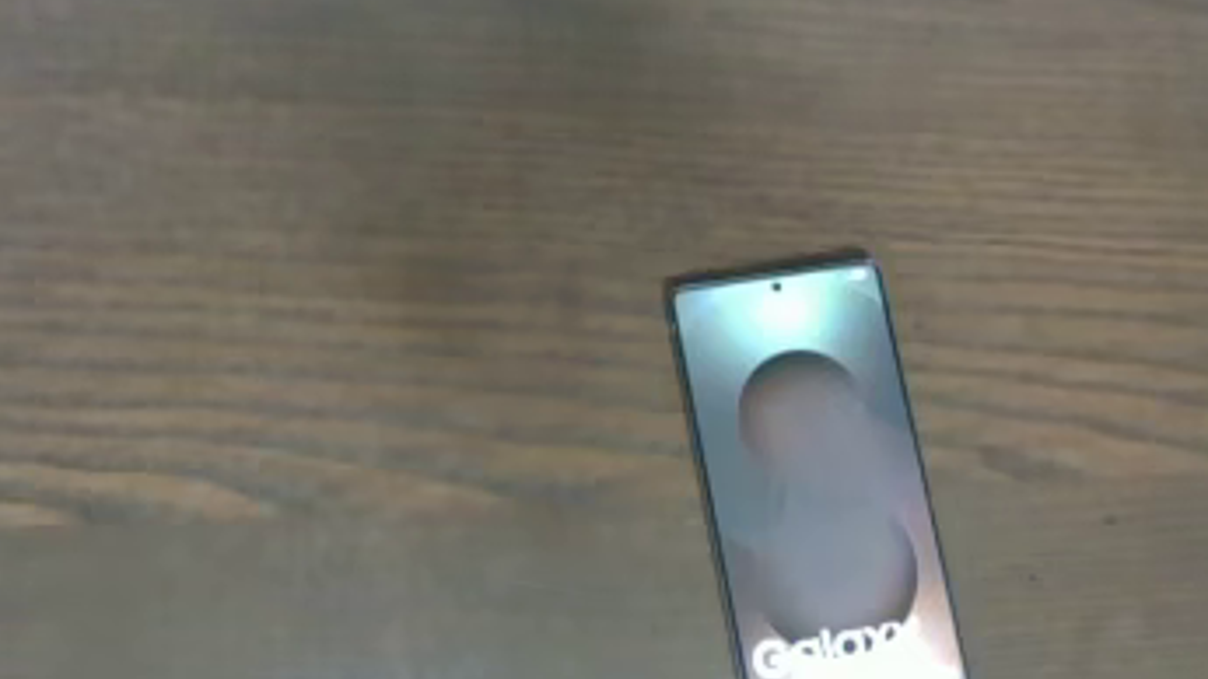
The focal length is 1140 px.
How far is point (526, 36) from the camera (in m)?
0.405
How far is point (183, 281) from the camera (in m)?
0.369
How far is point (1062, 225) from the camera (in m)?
0.431
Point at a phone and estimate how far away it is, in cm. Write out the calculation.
Pixel: (789, 362)
Edge pixels: (709, 524), (921, 478)
Apparent size = sqrt((921 - 709)^2 + (524 - 478)^2) = 217 px
Real size ≈ 7.5 cm
Depth = focal length * real size / apparent size = 1140 * 7.5 / 217 = 39.4 cm
